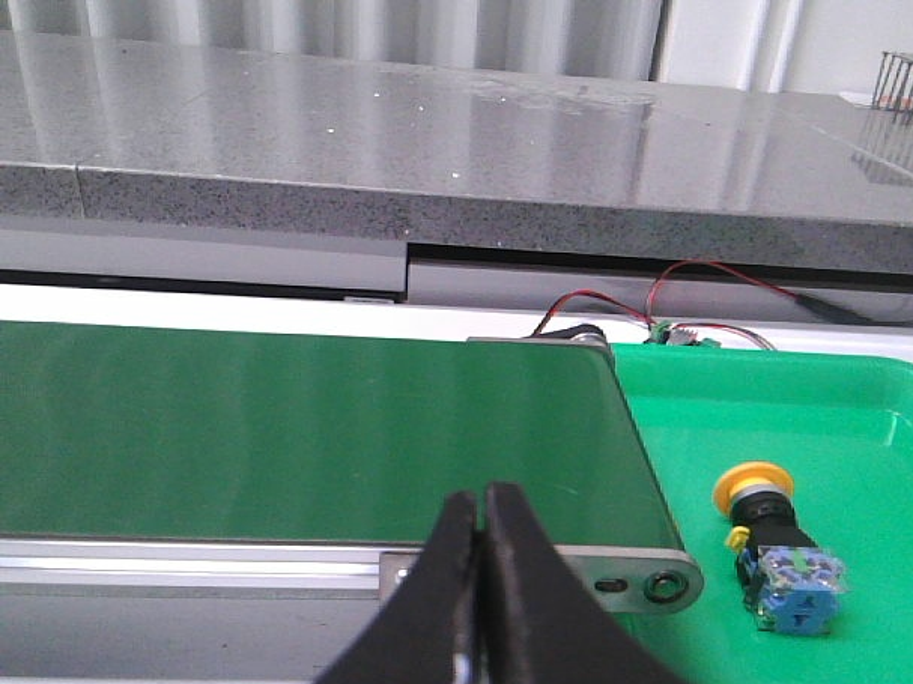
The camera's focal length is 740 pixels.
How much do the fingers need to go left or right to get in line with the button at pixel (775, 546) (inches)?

4.9 in to the right

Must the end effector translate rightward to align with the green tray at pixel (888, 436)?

Yes

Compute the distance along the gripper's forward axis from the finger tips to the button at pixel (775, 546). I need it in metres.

Around 0.176 m

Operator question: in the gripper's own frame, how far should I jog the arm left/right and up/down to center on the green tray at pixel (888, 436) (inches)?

9.8 in to the right; 5.7 in down

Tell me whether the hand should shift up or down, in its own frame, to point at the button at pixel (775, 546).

Down

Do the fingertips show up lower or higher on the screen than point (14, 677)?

Higher

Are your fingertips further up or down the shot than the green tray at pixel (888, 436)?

Down

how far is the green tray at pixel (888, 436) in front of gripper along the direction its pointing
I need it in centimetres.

Around 31.4 cm

